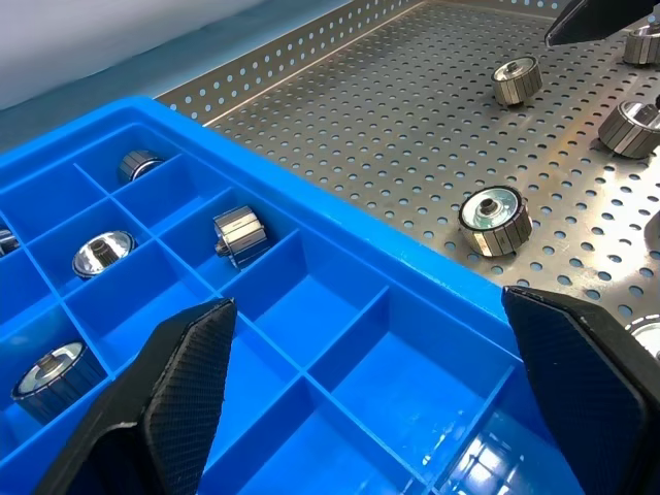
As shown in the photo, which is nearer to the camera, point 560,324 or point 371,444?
point 560,324

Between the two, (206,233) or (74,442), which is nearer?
(74,442)

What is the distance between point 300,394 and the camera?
0.163 metres

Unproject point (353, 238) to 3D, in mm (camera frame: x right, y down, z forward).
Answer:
(10, -5, 175)

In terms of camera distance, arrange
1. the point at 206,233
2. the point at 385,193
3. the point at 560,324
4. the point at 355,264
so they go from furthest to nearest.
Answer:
the point at 385,193 > the point at 206,233 > the point at 355,264 > the point at 560,324

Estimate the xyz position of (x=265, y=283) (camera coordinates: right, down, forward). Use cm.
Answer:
(-3.3, 1.6, 20.9)

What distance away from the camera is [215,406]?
0.086 metres

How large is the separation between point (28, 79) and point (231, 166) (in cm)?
36.3

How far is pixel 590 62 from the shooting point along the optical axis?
39.4cm

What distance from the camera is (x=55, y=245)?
231 millimetres

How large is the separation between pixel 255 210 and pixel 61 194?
0.461ft

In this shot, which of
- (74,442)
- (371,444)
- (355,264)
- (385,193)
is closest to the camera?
(74,442)

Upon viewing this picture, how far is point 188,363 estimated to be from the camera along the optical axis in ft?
0.241

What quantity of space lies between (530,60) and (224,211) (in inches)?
11.69

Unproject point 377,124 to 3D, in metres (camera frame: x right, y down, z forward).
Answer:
(0.043, -0.114, 0.366)

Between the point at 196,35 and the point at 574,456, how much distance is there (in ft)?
2.079

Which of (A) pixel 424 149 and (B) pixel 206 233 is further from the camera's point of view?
(A) pixel 424 149

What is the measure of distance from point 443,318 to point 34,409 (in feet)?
0.603

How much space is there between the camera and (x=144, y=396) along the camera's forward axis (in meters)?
0.063

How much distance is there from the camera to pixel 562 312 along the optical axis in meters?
0.078

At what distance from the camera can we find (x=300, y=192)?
19.6 cm

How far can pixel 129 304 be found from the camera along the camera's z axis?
22.4 cm

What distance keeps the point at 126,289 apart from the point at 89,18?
0.368 m
